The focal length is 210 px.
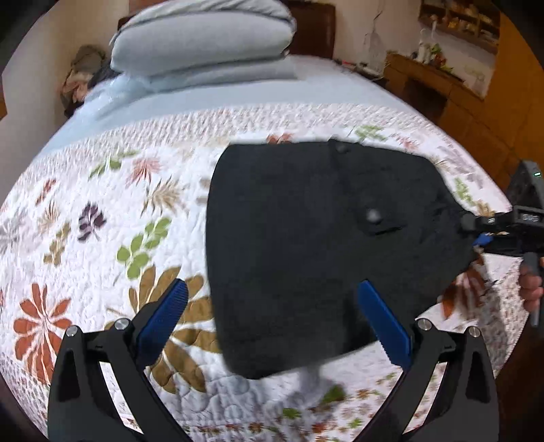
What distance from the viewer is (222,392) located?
0.431 ft

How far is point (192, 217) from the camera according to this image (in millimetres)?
265

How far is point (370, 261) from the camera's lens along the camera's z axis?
15.1 cm

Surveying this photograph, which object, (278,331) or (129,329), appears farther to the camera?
(278,331)

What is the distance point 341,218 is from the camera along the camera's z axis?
17.4 cm

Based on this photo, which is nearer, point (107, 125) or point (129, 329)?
point (129, 329)

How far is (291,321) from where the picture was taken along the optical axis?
0.118 metres

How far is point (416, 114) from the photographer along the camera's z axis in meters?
0.640

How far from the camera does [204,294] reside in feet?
0.640

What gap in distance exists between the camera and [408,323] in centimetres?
6.7

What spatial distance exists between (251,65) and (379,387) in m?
0.931

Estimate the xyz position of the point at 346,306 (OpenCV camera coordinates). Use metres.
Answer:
(0.049, 0.055, 0.125)

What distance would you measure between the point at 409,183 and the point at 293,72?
2.550ft

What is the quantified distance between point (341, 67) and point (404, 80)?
98.2 cm

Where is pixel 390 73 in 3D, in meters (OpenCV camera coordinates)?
(1.263, -1.620, 1.547)

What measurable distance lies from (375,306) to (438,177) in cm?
23.6

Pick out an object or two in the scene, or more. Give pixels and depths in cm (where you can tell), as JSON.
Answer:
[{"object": "pillows", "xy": [204, 41]}, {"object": "pants", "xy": [299, 245], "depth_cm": 15.6}, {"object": "quilt", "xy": [102, 204], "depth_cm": 26.2}]

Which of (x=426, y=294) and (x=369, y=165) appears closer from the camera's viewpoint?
(x=426, y=294)
